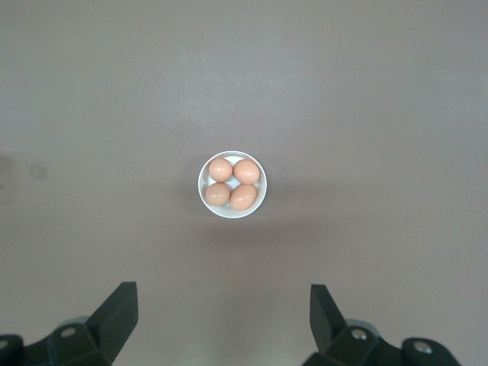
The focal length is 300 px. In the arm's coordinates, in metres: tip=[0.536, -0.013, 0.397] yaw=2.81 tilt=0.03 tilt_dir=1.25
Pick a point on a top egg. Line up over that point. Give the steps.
Top egg: pixel (246, 171)
Where the gripper would land: (237, 187)
Gap right in the image ≈ 0.016 m
Gap up in the image ≈ 0.031 m
Image right, in the arm's axes = (cos(yaw), sin(yaw)) = (cos(2.81), sin(2.81)) = (-0.946, 0.326)
Image up, in the arm's axes = (-sin(yaw), cos(yaw)) = (-0.326, -0.946)
Move = gap right × image right + gap up × image up = 0.016 × (-0.946, 0.326) + 0.031 × (-0.326, -0.946) = (-0.025, -0.024) m
New position = tip + move = (0.536, -0.013) + (-0.025, -0.024) = (0.511, -0.037) m
Distance to move = √((-0.025)² + (-0.024)²) = 0.035 m
Lined up to begin with (within 0.02 m)? 0.035 ≥ 0.02, so no
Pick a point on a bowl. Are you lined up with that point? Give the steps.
Bowl: pixel (226, 211)
Where the gripper would land: (237, 187)
Gap right in the image ≈ -0.021 m
Gap up in the image ≈ -0.043 m
Image right, in the arm's axes = (cos(yaw), sin(yaw)) = (cos(2.81), sin(2.81)) = (-0.946, 0.326)
Image up, in the arm's axes = (-sin(yaw), cos(yaw)) = (-0.326, -0.946)
Move = gap right × image right + gap up × image up = -0.021 × (-0.946, 0.326) + (-0.043) × (-0.326, -0.946) = (0.034, 0.034) m
New position = tip + move = (0.536, -0.013) + (0.034, 0.034) = (0.570, 0.021) m
Distance to move = √(0.034² + 0.034²) = 0.048 m
Lined up (within 0.02 m)? 0.048 ≥ 0.02, so no
